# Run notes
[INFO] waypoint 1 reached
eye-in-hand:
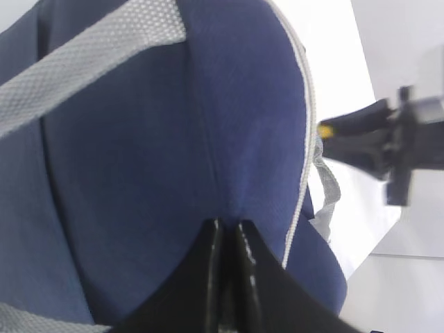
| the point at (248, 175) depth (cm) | 11.4 |
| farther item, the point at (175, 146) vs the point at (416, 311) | point at (416, 311) |
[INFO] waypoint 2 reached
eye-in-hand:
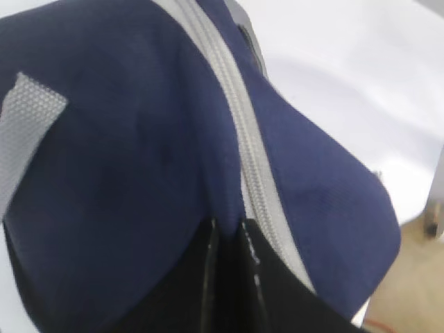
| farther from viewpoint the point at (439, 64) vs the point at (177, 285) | point at (439, 64) |
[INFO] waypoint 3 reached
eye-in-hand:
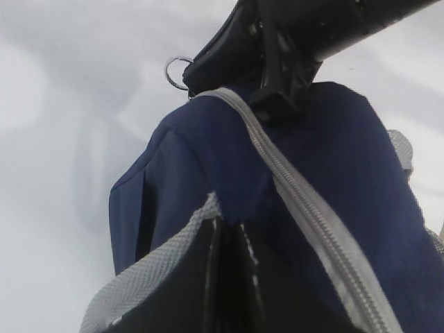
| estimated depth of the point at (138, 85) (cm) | 37.2 |
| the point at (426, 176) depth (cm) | 40.2 |
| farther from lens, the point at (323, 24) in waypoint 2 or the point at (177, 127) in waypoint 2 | point at (323, 24) in waypoint 2 |
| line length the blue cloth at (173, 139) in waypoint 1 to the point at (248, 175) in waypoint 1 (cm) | 2.9 |
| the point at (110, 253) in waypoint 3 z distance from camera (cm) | 30.7 |
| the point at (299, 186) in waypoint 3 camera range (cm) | 11.7 |
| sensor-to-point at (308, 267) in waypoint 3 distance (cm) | 11.3 |
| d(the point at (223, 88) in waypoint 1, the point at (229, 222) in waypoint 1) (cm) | 4.4 |
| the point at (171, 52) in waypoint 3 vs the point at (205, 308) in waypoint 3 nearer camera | point at (205, 308) in waypoint 3 |
